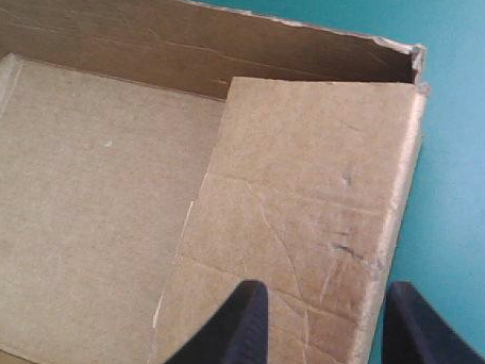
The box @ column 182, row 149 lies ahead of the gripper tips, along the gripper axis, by 184 mm.
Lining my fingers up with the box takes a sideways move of 80 mm to the left.
